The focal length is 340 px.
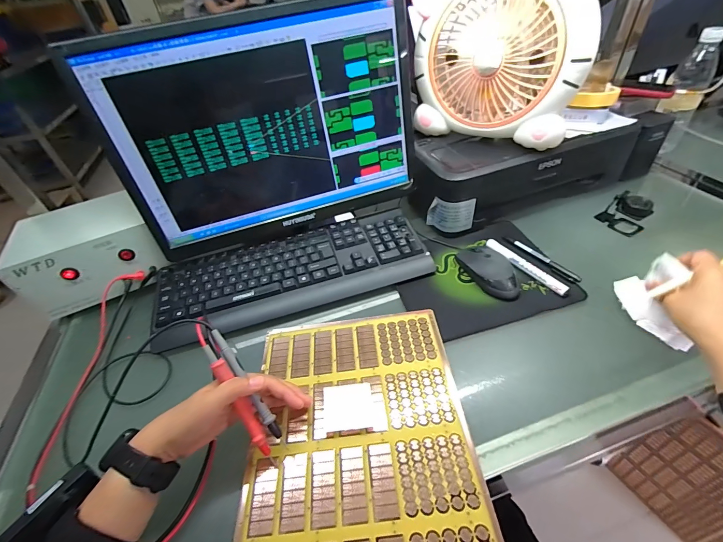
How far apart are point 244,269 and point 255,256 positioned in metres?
0.029

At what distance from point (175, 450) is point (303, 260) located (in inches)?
12.04

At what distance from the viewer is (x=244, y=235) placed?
1.852 feet

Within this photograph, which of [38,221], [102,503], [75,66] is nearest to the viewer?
[102,503]

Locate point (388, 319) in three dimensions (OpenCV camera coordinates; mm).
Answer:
(38, 69, 482)

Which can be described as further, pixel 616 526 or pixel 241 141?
pixel 616 526

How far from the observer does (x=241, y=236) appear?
0.564m

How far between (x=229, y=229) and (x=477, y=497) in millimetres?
483

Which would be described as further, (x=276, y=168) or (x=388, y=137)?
(x=276, y=168)

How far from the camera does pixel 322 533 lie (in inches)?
12.20

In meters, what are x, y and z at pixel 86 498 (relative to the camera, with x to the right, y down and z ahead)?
(-0.236, 0.195, 0.287)

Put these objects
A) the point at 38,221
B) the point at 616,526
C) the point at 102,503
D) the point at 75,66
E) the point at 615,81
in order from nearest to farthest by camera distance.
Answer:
1. the point at 102,503
2. the point at 75,66
3. the point at 38,221
4. the point at 615,81
5. the point at 616,526

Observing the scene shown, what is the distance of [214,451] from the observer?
367 millimetres

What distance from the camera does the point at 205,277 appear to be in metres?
0.526

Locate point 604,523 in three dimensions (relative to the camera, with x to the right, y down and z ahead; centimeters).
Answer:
(68.0, 70.5, 94.7)

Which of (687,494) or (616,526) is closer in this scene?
(687,494)

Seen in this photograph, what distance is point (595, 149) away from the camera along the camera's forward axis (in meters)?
0.592

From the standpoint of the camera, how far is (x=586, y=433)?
361 mm

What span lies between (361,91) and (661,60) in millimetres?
1455

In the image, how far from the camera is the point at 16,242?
45.0cm

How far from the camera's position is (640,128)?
60.4cm

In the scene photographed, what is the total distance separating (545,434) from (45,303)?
68.9cm

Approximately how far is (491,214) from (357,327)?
13.00 inches
